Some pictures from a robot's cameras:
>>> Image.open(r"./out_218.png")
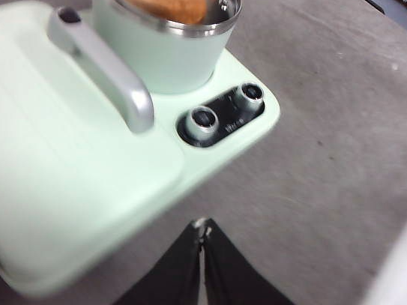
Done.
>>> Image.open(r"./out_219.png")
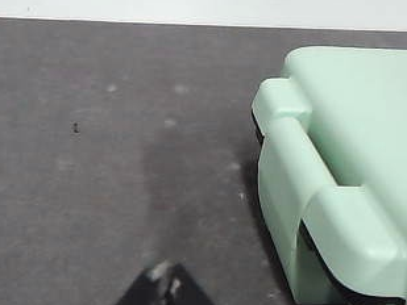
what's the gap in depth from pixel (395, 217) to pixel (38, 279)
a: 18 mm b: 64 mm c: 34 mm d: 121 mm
b

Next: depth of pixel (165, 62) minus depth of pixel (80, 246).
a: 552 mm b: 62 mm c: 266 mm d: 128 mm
c

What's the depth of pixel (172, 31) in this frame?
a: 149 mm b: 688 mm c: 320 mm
b

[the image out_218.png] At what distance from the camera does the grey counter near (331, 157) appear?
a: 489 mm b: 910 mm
a

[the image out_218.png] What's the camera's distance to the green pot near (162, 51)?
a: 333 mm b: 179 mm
a

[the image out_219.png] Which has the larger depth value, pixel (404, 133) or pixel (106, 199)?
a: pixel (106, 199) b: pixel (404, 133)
a

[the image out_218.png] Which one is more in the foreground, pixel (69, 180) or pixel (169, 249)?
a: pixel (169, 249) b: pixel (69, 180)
a

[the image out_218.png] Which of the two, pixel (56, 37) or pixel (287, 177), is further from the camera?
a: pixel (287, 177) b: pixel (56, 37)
a

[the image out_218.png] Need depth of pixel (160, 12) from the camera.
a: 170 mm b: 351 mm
b

